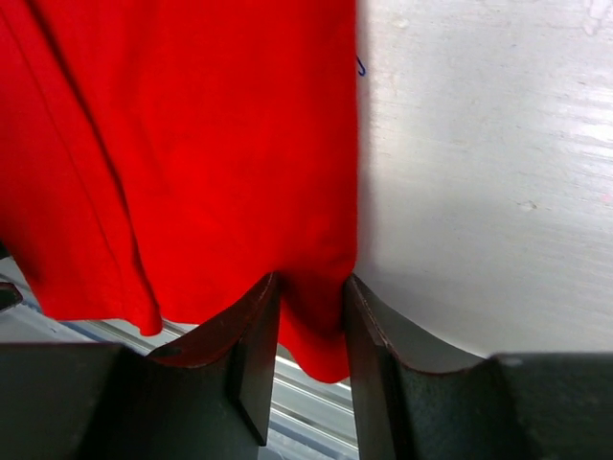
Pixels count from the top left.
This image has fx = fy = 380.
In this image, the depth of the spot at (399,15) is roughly 9.8 cm.
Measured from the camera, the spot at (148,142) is 15.3 cm away.
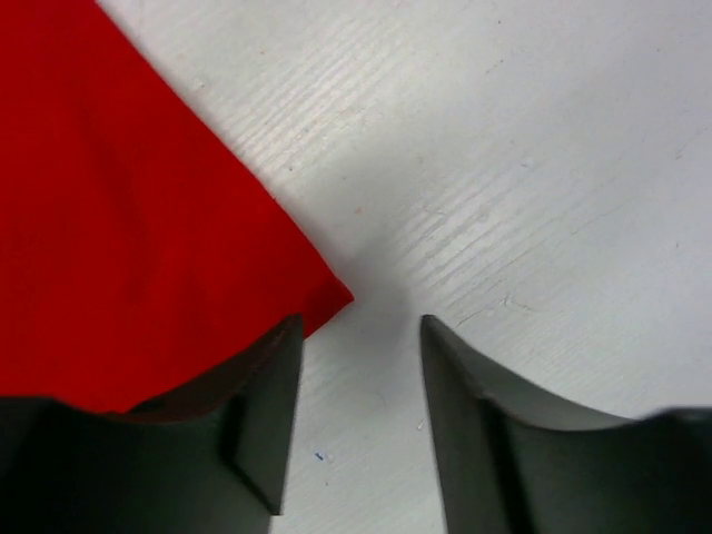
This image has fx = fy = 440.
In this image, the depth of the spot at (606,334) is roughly 17.4 cm.
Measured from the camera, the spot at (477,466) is 7.7 cm away.
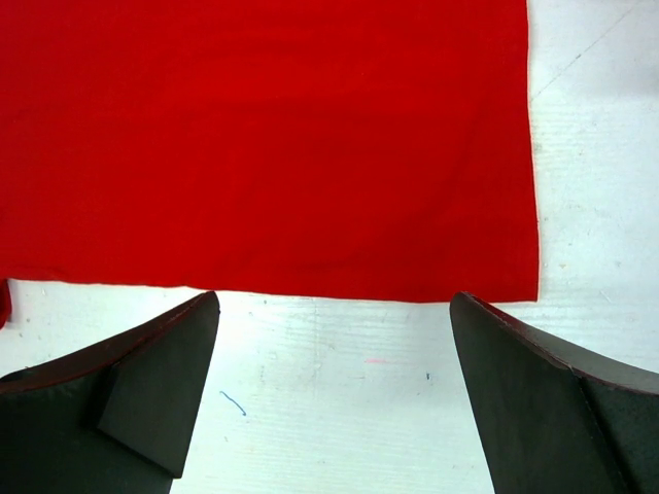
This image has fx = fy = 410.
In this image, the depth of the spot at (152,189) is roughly 27.5 cm.
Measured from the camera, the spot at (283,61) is 24.4 cm away.
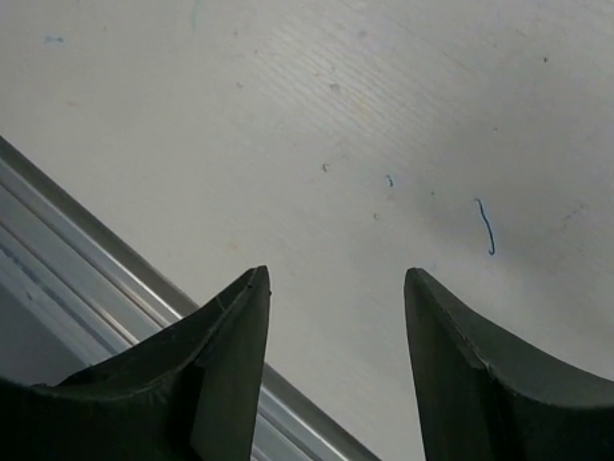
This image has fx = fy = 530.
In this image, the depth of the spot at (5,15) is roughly 31.7 cm.
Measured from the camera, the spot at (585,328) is 20.0 cm away.
